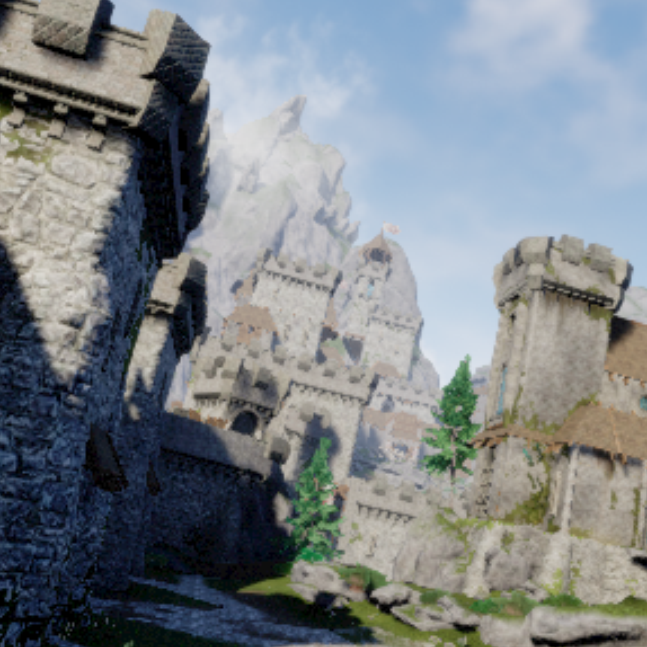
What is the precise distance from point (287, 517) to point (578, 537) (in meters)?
21.1

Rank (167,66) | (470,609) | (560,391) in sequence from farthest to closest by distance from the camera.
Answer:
(560,391) → (470,609) → (167,66)

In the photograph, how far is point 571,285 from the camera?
5045 cm

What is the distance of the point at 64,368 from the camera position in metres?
17.6

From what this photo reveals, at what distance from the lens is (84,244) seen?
18691mm

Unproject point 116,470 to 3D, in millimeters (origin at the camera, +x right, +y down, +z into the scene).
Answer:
(-6882, 4943, 24370)

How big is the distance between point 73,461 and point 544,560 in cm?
3385

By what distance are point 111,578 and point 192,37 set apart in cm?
2561

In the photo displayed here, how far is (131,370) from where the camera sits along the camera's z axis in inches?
1486

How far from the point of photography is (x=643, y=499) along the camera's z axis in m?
44.5

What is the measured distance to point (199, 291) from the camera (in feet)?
129

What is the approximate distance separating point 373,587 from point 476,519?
11236 mm

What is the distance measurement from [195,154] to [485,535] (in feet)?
105

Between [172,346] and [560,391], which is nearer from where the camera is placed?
[172,346]

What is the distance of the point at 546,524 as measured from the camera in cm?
4585

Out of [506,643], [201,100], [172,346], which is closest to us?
[201,100]

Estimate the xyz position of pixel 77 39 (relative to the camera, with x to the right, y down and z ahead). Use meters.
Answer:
(-6.25, -7.26, 19.07)

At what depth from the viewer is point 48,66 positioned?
1916cm

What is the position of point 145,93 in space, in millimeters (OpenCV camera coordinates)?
(-4627, -6013, 19407)

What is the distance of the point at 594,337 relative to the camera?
50.4m

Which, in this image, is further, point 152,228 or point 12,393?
point 152,228

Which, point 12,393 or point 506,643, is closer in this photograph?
point 12,393

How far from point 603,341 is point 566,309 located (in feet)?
11.2
